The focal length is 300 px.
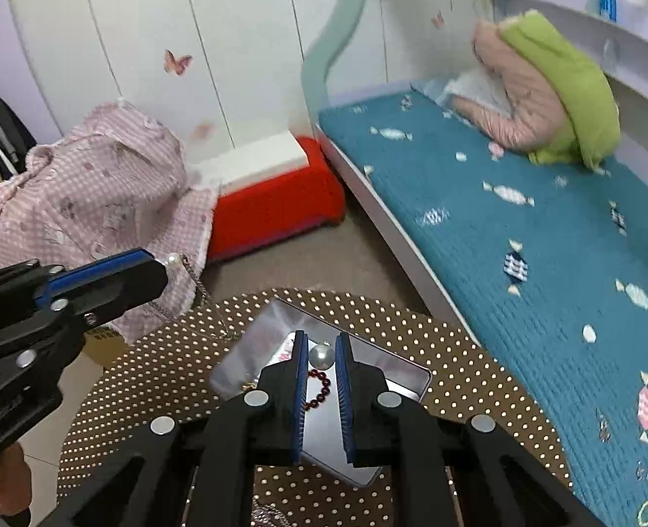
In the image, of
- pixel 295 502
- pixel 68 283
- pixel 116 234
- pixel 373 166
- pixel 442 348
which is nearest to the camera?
pixel 68 283

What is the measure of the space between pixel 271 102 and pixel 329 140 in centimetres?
33.4

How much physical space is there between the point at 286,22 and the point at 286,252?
3.338ft

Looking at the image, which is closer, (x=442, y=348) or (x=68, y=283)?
(x=68, y=283)

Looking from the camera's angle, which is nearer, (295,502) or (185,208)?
(295,502)

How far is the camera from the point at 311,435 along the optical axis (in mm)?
230

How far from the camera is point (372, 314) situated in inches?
11.87

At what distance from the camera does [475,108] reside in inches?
38.86

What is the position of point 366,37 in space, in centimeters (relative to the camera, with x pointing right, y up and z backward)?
(19.5, 101.5, -108.3)

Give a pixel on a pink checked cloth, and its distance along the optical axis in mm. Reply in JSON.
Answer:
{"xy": [98, 191], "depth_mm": 643}

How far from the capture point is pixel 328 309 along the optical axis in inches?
12.30

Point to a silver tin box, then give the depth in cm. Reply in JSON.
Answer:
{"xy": [394, 373], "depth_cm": 19.5}

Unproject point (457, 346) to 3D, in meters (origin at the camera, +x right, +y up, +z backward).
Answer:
(0.126, -0.078, -0.261)

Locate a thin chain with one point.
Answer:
(195, 280)

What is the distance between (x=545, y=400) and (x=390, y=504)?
0.436 meters

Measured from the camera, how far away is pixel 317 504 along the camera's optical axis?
0.192 metres

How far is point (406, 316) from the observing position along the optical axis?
11.48 inches

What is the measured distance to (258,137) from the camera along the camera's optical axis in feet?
4.306

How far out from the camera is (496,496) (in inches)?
1.63

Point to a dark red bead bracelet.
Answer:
(320, 391)

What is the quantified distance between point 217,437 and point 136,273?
7.6 cm
